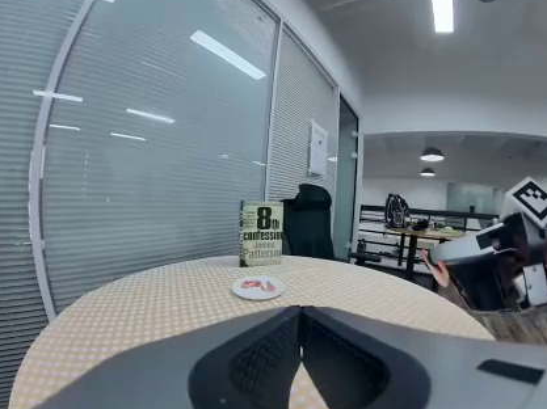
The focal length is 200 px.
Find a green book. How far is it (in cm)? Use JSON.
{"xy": [260, 233], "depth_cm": 75.4}
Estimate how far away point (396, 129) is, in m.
2.649
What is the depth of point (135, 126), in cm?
59.6
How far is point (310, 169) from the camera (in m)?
1.680
